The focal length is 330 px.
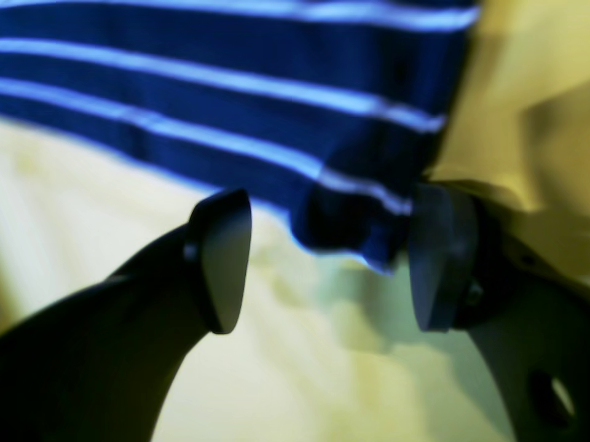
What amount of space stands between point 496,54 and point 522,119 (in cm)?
1.9

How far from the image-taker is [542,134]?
8.6 centimetres

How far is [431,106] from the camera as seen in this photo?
0.096 metres

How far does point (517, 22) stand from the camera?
0.080 m

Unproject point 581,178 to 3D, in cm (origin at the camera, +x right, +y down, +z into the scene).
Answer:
(8.1, -1.2, 8.5)

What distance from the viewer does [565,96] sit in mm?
80

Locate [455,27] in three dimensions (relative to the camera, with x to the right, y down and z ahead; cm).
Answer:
(4.5, -5.5, 8.9)

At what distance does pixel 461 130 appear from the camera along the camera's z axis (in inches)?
3.88

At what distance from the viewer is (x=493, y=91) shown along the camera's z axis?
0.089 m

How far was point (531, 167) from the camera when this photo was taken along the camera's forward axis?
9.1 cm

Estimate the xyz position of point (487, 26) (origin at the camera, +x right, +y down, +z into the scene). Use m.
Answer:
(0.052, -0.053, 0.084)

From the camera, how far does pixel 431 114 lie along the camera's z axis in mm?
97

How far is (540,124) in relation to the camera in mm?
86
